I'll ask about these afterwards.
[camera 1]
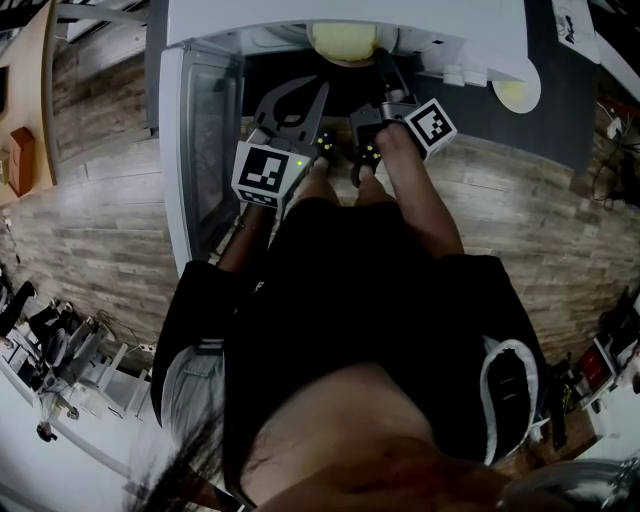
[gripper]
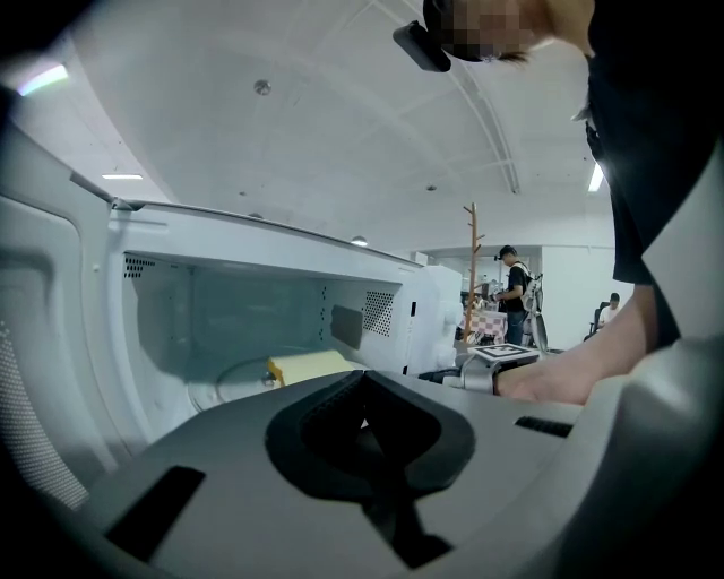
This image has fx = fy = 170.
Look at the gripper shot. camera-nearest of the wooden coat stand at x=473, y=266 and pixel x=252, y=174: the wooden coat stand at x=473, y=266
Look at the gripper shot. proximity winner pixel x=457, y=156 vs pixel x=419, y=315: pixel x=419, y=315
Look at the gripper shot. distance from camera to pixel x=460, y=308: 0.9 ft
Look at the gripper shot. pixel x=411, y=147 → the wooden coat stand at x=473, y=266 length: 8.8 ft
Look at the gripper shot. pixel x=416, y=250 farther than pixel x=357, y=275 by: 14.9 ft
